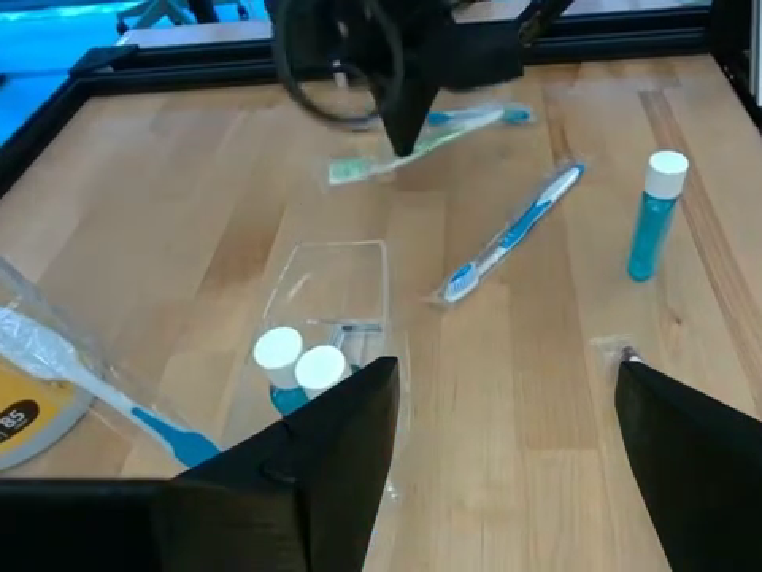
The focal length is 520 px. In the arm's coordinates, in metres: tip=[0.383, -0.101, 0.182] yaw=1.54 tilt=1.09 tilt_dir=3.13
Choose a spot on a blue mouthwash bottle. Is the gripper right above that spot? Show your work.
Blue mouthwash bottle: pixel (656, 215)
Where the gripper would land: below the picture
Gap right in the picture: about 0.107 m
Gap up in the picture: about 0.193 m
Picture right, in the arm's axes = (cos(yaw), sin(yaw)) = (cos(1.54), sin(1.54)) = (0.031, 1.000)
Picture up, in the arm's axes = (-sin(yaw), cos(yaw)) = (-1.000, 0.031)
Move = gap right * picture right + gap up * picture up = 0.107 * (0.031, 1.000) + 0.193 * (-1.000, 0.031) = (-0.190, 0.113) m
Goal = tip + move = (0.383, -0.101) + (-0.190, 0.113) = (0.193, 0.012) m
Length of the move = sqrt((-0.190)^2 + 0.113^2) = 0.221 m
Lined up (within 0.02 m)? 0.221 >= 0.02, so no
